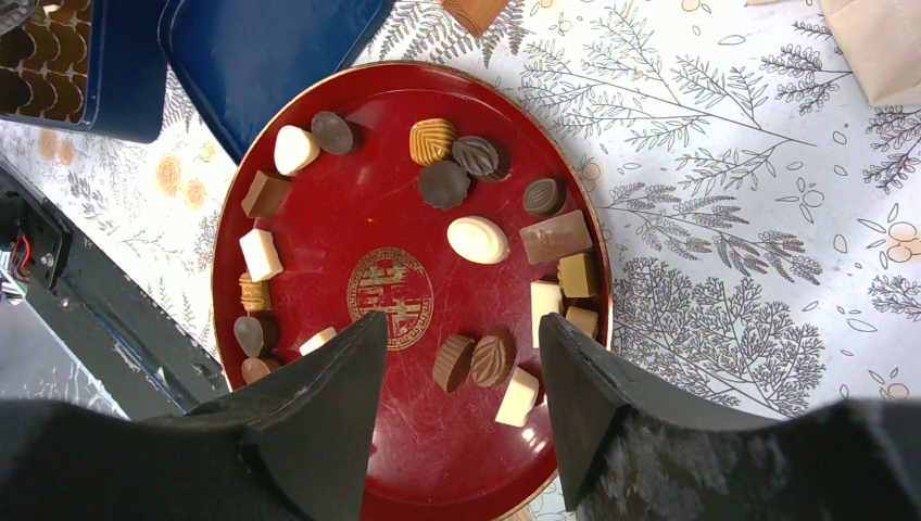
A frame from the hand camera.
Would the chocolate at (442, 178) go between two walls 0.6 inches apart? Answer yes or no. No
Distance of the chocolate at (442, 178) relative to the red plate at (458, 467)? Measure in inches. Roughly 7.2 inches
